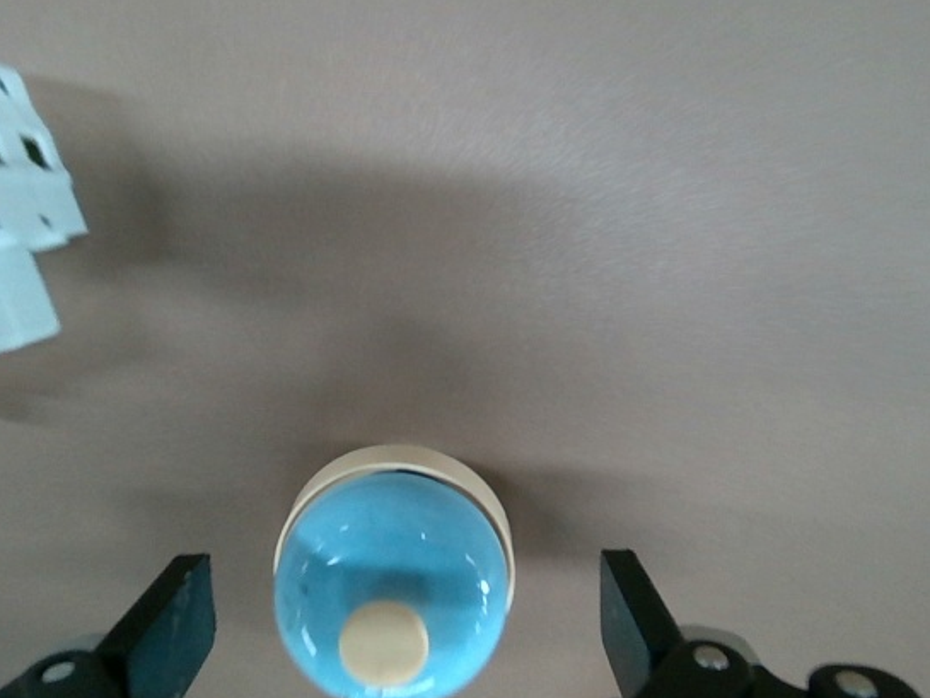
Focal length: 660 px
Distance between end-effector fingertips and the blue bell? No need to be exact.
2 cm

